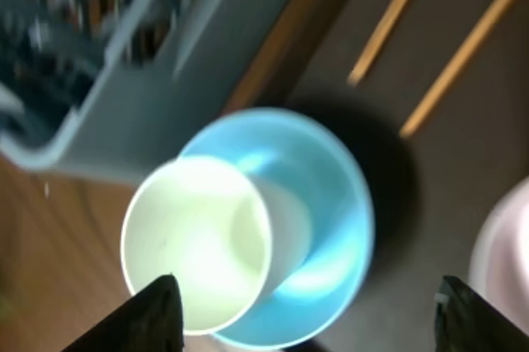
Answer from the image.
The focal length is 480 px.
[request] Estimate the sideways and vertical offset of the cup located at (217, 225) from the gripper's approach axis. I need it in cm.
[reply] 3.8 cm to the left; 4.7 cm down
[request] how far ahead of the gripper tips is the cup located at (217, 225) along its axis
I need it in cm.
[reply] 10.1 cm
